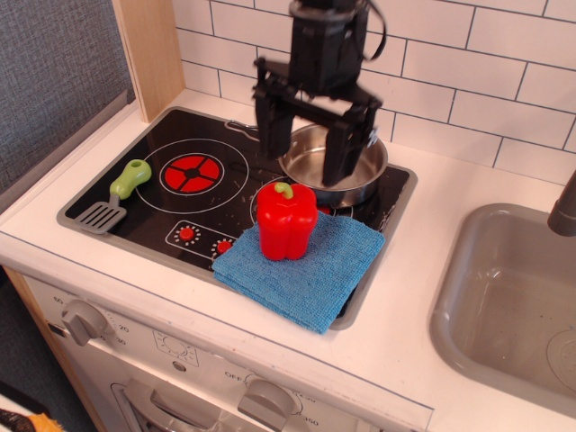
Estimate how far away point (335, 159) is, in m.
0.361
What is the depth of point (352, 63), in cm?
36.5
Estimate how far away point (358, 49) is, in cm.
36.3
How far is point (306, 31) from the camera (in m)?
0.337
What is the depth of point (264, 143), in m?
0.399
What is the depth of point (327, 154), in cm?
36.3
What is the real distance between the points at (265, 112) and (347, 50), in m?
0.072
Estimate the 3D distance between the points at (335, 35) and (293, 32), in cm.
2.7
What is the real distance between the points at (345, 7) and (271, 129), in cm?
10.0
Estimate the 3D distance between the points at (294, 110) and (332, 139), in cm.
4.1
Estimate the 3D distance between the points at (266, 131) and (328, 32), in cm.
8.9
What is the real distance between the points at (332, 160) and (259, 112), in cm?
6.6
